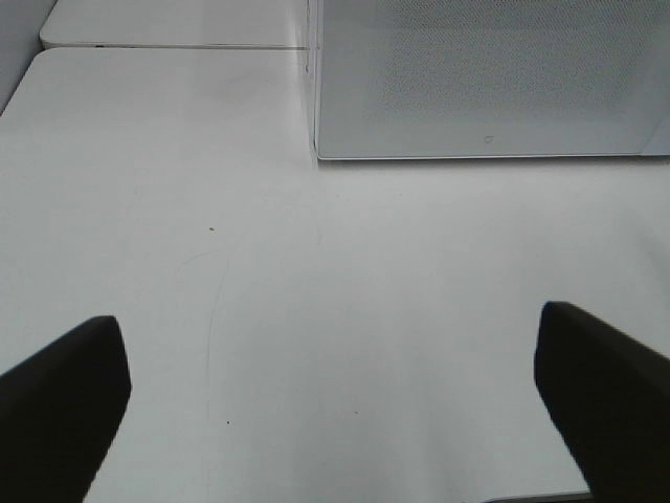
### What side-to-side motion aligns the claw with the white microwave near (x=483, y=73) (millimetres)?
143 right

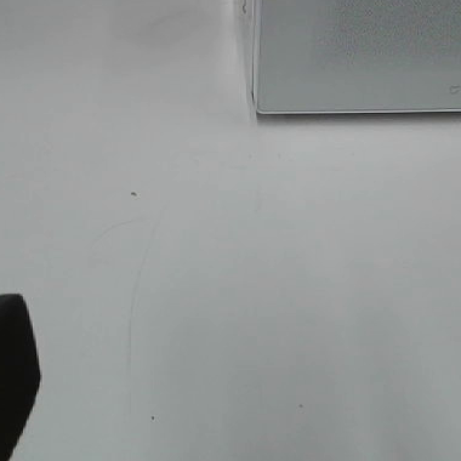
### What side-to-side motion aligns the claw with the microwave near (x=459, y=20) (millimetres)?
153 right

